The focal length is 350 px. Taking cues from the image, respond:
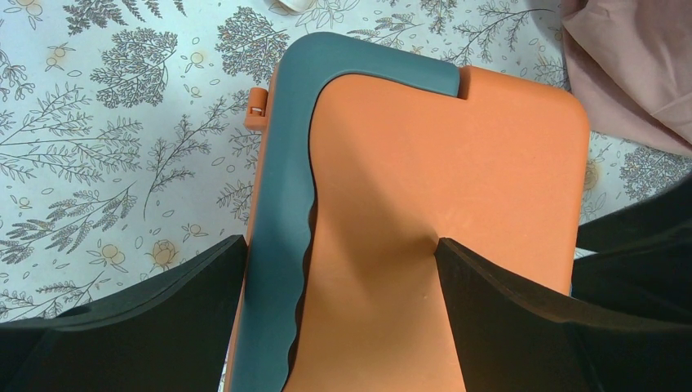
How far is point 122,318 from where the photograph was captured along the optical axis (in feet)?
0.22

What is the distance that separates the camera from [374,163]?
142 millimetres

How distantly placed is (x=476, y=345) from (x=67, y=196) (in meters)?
0.30

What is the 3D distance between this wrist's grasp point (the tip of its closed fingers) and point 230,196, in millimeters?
163

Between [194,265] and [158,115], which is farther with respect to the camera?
[158,115]

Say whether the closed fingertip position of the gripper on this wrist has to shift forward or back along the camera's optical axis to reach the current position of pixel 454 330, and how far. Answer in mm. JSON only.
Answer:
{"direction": "back", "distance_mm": 25}

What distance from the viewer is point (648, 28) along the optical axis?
28.4 centimetres

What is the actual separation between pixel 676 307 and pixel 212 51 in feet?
1.14

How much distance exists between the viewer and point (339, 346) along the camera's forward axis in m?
0.14

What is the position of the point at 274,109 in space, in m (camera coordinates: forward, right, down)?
(0.136, -0.028, -0.035)

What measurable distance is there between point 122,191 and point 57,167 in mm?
48

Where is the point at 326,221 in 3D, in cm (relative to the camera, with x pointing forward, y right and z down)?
(14.1, -0.8, 0.9)

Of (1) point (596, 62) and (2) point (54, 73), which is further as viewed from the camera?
(1) point (596, 62)

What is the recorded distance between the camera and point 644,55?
29.9cm

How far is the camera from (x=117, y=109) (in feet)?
0.87

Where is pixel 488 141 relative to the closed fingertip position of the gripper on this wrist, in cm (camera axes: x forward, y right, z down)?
(0.2, 6.3, -4.4)

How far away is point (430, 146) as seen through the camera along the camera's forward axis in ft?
0.48

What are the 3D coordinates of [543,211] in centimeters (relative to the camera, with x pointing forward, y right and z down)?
(15.9, 8.9, 0.5)

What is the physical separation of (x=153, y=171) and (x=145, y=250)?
6.2cm

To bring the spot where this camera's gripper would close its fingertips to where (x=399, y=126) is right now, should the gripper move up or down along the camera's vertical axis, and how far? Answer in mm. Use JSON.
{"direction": "up", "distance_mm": 48}

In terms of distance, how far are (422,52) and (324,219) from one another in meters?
0.23

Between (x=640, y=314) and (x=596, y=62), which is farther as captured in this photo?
(x=596, y=62)

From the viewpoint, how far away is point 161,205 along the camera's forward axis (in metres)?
0.27

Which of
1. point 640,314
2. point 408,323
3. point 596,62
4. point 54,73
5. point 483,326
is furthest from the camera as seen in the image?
point 596,62

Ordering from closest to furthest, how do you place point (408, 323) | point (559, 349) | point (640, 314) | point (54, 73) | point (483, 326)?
point (559, 349) < point (483, 326) < point (408, 323) < point (640, 314) < point (54, 73)

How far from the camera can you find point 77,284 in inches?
10.26

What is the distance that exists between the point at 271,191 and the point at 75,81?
0.23 m
